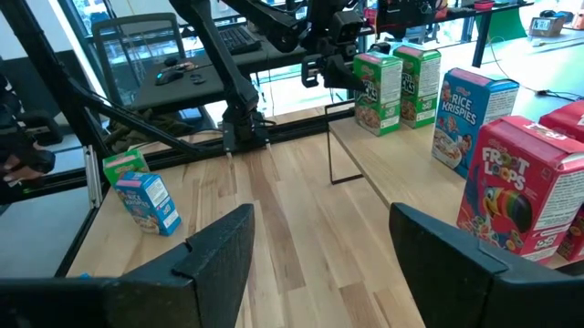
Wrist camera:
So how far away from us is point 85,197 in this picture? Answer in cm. 71.7cm.
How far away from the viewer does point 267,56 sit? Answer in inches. 43.3in.
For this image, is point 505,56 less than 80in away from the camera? No.
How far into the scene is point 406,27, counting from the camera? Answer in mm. 2253mm.
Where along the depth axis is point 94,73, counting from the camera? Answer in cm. 329.7cm.
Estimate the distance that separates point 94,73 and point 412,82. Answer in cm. 386.4cm.
